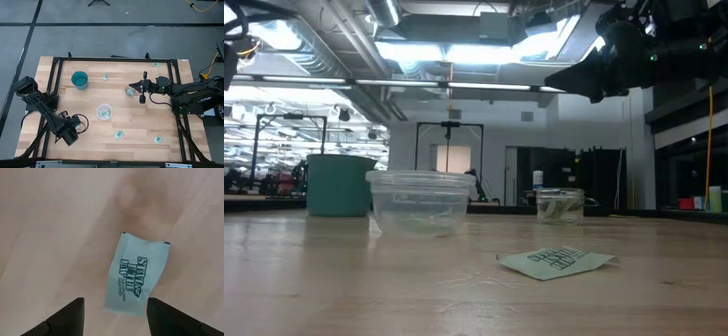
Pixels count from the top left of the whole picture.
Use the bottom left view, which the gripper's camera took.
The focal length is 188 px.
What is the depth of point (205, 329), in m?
0.07
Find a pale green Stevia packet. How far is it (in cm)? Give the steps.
Location: (133, 276)
Edges: (122, 312), (146, 240)
Size in the image = sqrt((146 - 122)^2 + (312 - 240)^2) = 76 px
Physical size: about 5.4 cm
Depth = focal length * physical size / size in the image = 188 * 5.4 / 76 = 13.4 cm
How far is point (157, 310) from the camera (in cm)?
8.8
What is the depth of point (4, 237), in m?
0.15
